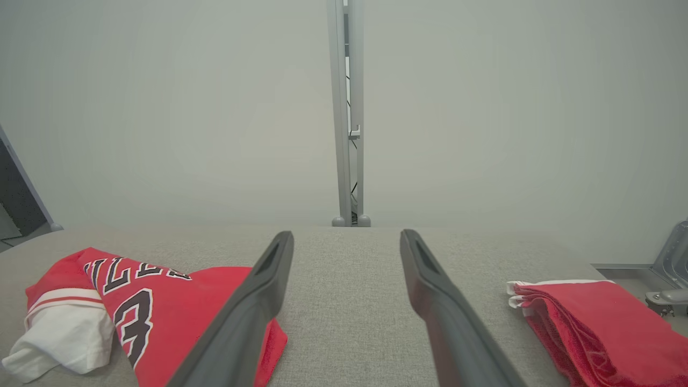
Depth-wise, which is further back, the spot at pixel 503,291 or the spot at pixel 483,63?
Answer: The spot at pixel 483,63.
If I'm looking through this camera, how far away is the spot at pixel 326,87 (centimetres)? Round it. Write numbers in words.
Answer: Sixty-four centimetres.
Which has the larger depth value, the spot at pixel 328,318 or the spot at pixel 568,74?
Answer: The spot at pixel 568,74.
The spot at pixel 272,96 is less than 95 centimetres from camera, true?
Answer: Yes.
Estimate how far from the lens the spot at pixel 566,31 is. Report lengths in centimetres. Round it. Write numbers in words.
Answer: Fifty-five centimetres.
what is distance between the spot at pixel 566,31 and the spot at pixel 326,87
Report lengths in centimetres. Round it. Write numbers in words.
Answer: Fifty-four centimetres.
